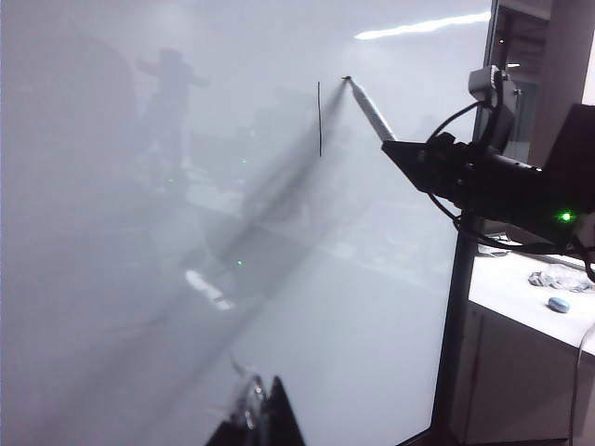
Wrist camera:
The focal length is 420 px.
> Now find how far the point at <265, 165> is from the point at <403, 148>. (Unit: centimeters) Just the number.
14.8
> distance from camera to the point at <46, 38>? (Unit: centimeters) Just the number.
31.0
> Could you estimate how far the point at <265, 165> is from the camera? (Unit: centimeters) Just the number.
46.2
